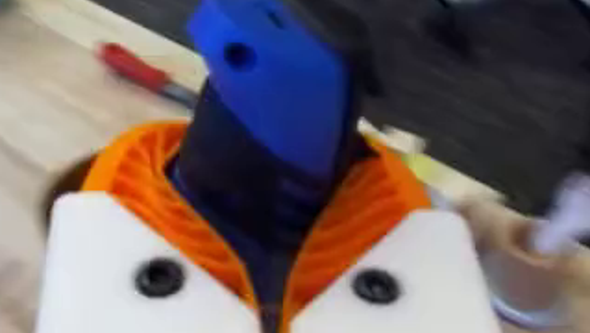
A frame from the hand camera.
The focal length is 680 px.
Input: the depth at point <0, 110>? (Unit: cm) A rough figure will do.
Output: 79 cm
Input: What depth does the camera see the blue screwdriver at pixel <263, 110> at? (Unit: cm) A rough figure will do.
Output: 16 cm
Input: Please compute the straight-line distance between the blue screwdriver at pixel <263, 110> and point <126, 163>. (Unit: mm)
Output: 37 mm
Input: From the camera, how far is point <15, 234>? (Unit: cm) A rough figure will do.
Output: 65 cm
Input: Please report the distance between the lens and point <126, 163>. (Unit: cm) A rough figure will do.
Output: 17 cm
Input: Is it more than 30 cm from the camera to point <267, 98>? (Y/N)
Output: N
